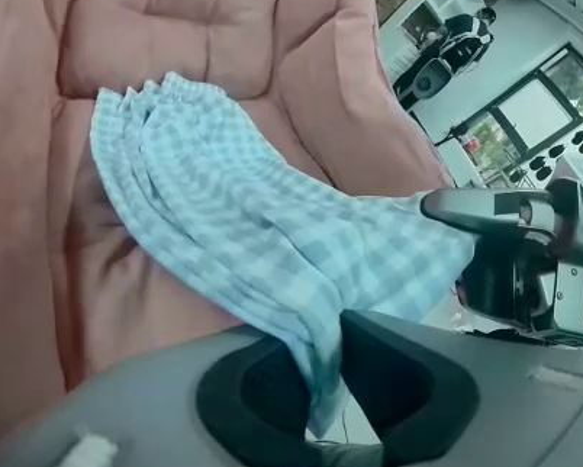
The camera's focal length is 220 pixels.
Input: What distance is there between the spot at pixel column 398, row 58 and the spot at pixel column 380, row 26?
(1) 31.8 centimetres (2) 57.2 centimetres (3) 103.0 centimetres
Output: (2) 57.2 centimetres
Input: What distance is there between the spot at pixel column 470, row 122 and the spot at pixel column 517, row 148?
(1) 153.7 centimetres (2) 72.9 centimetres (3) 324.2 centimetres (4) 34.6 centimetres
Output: (2) 72.9 centimetres
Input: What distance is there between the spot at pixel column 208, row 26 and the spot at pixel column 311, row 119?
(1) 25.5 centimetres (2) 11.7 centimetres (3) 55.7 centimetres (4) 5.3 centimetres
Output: (1) 25.5 centimetres
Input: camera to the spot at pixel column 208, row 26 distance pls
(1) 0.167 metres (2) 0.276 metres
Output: (2) 0.276 metres
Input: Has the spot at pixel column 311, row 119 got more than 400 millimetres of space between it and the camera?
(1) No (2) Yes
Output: (1) No
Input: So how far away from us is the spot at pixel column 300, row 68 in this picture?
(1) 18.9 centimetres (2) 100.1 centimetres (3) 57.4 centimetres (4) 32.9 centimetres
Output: (4) 32.9 centimetres
